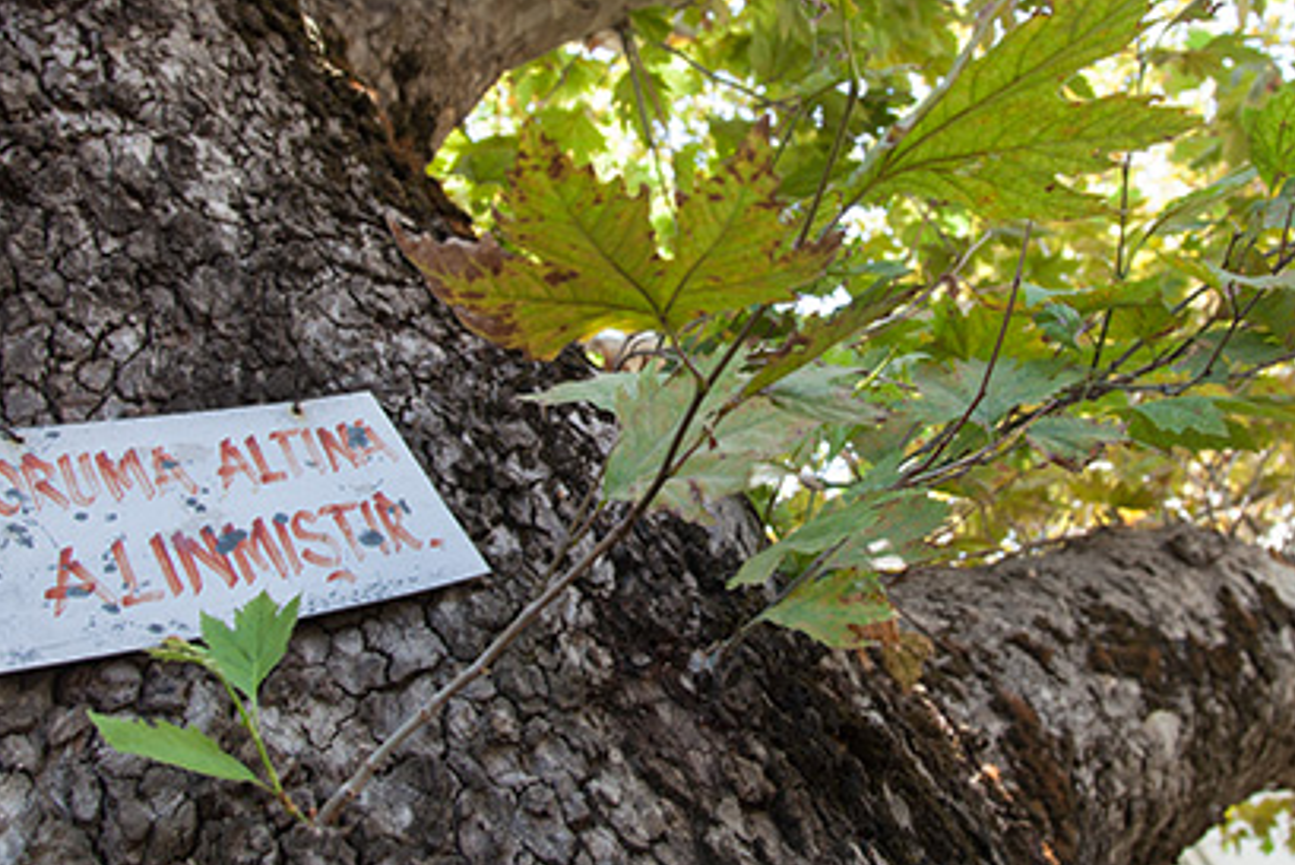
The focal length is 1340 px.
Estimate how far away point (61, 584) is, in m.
0.778
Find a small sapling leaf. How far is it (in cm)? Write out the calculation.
Position in the image: (172, 746)
Edges: (87, 714), (258, 777)
Size in pixels = sqrt((258 - 87)^2 + (777 - 714)^2) = 182 px
Real size ≈ 8.7 cm
Depth = focal length * real size / size in pixels = 1340 * 8.7 / 182 = 64.1 cm
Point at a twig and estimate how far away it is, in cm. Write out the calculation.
Position in the image: (533, 606)
Edges: (324, 822), (748, 321)
Size in pixels = sqrt((748 - 324)^2 + (822 - 321)^2) = 656 px
Real size ≈ 33.8 cm
Depth = focal length * real size / size in pixels = 1340 * 33.8 / 656 = 69.0 cm
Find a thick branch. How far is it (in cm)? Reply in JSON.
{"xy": [467, 7], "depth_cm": 180.8}
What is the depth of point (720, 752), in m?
0.881
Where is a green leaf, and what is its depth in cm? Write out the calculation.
Position in the image: (619, 255)
Edges: (425, 274), (834, 239)
Size in pixels = sqrt((834 - 425)^2 + (274 - 239)^2) = 410 px
Real size ≈ 18.4 cm
Depth = focal length * real size / size in pixels = 1340 * 18.4 / 410 = 60.1 cm
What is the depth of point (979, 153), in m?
0.667
